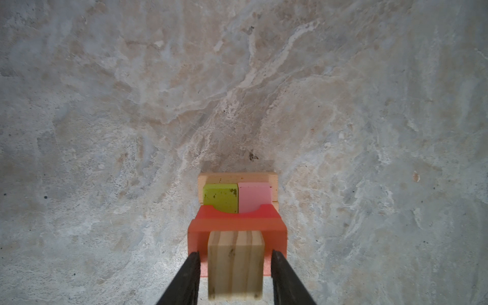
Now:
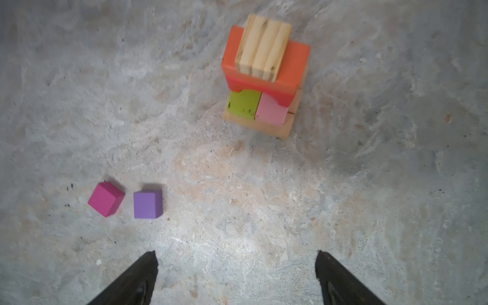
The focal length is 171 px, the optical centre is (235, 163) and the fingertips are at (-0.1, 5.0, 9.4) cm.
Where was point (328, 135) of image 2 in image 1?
[314, 227]
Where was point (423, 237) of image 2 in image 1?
[419, 286]
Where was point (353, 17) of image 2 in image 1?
[306, 104]
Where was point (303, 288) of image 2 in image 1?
out of view
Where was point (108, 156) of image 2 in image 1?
out of view
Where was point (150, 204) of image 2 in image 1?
out of view
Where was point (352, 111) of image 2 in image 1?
[331, 197]
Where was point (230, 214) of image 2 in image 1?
out of view
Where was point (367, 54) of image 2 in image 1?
[330, 137]
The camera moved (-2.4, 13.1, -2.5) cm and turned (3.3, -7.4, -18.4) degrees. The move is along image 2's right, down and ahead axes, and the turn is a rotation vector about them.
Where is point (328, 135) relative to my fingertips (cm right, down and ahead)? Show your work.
Same point in image 1: (314, 227)
Lens distortion: small
Without the rotation = (314, 227) rotated by (-3.3, 7.4, 18.4) degrees = (316, 271)
Parallax in y = 271 - 135 = 136 px
Pixels from centre = 271 - 163 = 108 px
Depth = (focal length * move down - pixels from centre * move ahead) / parallax = (171 * 13.1 - 108 * (-2.5)) / 136 = (2240.1 - (-270)) / 136 = 2510.1 / 136 = 18.5 cm
Right of the camera: about 10.1 cm
Down from the camera: about -2.8 cm
From the fingertips = (right, down, depth) - fingertips = (10.1, -2.8, 18.5) - (-0.1, 5.0, 9.4) = (10.2, -7.8, 9.1) cm
Between the fingers? no
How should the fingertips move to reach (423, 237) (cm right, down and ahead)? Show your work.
Same point in image 1: (419, 286)
Lens distortion: small
Without the rotation = (419, 286) rotated by (-3.3, 7.4, 18.4) degrees = (423, 391)
Parallax in y = 391 - 237 = 154 px
Pixels from centre = 391 - 163 = 228 px
Depth = (focal length * move down - pixels from centre * move ahead) / parallax = (171 * 13.1 - 228 * (-2.5)) / 154 = (2240.1 - (-570)) / 154 = 2810.1 / 154 = 18.2 cm
Right of the camera: about 20.0 cm
Down from the camera: about 7.3 cm
From the fingertips = (right, down, depth) - fingertips = (20.0, 7.3, 18.2) - (-0.1, 5.0, 9.4) = (20.1, 2.3, 8.8) cm
Between the fingers? no
